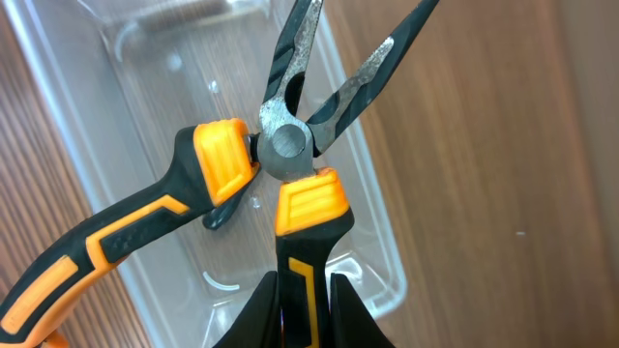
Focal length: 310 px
From where the picture was taken, the spot at pixel 175,322 is about 31.0 cm away.
From where the picture was taken, the spot at pixel 434,102 is about 33.1 cm away.
From where the picture was taken, the spot at pixel 191,31 is about 28.9 cm away.
